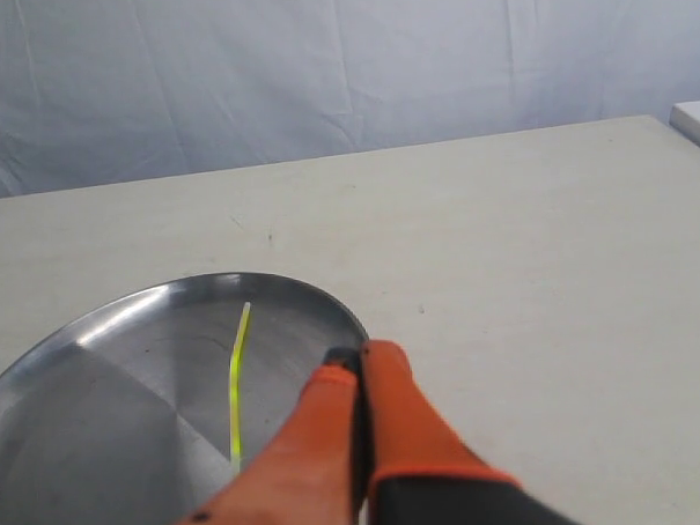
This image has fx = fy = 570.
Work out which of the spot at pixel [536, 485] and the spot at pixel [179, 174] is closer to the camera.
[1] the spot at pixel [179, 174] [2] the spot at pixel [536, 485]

2

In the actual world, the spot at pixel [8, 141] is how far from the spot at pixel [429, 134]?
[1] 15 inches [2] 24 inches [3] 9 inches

2

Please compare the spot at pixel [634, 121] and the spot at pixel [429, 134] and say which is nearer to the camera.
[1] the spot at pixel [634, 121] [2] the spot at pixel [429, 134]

1

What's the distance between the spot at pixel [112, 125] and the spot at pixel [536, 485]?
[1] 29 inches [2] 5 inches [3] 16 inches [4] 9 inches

1

